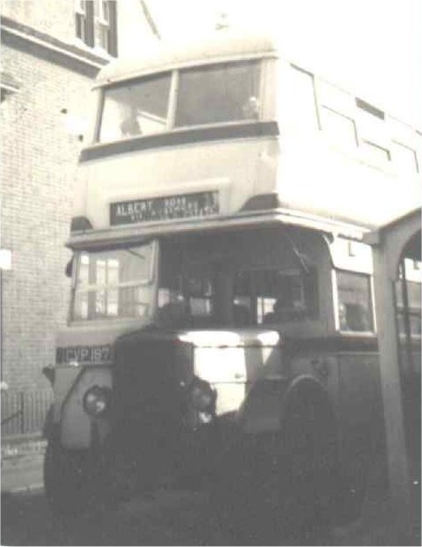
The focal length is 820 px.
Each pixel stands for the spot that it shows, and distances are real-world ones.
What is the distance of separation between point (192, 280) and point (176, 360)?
1152 mm

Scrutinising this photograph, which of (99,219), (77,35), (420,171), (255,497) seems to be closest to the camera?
(255,497)

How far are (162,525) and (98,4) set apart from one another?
10.7 m

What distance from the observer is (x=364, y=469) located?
7383 mm

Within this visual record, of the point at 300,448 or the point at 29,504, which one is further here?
the point at 29,504

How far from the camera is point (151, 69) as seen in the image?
7.69 m

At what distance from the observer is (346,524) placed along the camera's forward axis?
7082 millimetres

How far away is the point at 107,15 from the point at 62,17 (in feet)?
4.77

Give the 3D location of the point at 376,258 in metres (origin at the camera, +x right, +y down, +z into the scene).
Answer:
(1.32, -0.12, 6.55)

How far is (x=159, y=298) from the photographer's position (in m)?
6.91

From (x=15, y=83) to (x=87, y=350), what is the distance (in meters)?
7.02

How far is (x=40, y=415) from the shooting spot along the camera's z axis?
42.1ft

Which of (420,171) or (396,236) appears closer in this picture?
(396,236)

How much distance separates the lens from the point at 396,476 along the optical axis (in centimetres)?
616

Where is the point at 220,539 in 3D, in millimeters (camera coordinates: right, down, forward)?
(76, 2080, 6422)

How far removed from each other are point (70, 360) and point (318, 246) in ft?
7.81

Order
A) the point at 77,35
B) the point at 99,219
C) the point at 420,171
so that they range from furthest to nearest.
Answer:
the point at 77,35 → the point at 420,171 → the point at 99,219

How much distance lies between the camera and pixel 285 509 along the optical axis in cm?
646

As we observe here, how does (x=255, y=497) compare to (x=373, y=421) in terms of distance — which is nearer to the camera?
(x=255, y=497)

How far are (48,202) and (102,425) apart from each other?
7589mm

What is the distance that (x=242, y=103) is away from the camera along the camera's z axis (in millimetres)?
7203

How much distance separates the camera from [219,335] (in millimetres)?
6504

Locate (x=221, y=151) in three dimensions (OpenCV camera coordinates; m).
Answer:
(0.09, -1.05, 7.06)
